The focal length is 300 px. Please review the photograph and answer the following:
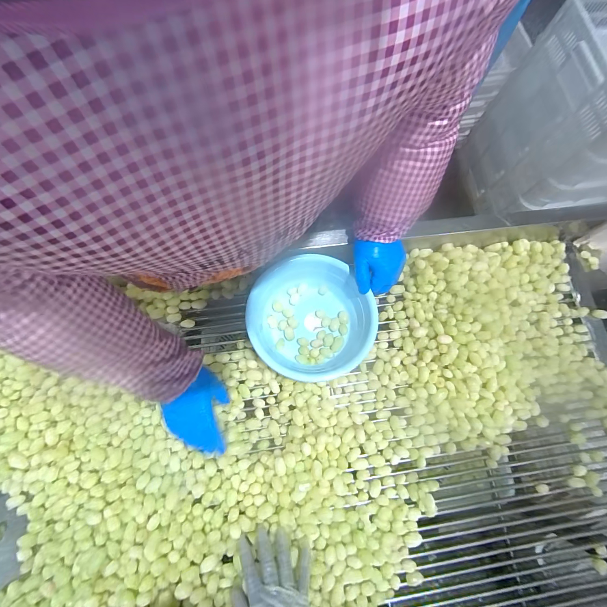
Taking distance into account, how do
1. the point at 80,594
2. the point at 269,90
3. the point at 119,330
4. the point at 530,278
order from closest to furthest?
the point at 269,90 → the point at 119,330 → the point at 80,594 → the point at 530,278

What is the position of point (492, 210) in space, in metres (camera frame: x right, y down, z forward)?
(0.613, -0.300, 0.983)

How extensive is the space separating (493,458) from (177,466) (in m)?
0.538

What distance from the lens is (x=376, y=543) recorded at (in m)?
0.479

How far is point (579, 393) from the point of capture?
1.904ft

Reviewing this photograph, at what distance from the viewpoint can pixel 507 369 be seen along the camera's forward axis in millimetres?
552

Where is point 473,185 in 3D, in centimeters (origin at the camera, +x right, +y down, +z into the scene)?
(60.3, -41.7, 107.3)

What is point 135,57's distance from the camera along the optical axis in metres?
0.118

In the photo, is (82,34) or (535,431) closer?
(82,34)

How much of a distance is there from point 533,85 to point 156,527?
4.351 feet

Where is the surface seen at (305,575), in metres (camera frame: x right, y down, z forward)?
(0.003, 0.390, 0.436)

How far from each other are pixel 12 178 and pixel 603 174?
1.064m

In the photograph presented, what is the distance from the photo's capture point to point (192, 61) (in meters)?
0.126

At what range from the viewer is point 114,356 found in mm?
363

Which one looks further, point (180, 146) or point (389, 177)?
point (389, 177)

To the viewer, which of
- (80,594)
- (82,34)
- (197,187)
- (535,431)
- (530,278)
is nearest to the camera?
(82,34)

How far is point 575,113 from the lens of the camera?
0.723m

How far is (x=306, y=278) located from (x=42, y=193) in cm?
45.9

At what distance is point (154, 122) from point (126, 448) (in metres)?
0.529

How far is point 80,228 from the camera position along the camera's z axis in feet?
0.522

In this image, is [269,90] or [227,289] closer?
[269,90]

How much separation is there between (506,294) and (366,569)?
0.552 meters

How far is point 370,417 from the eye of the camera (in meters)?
0.555
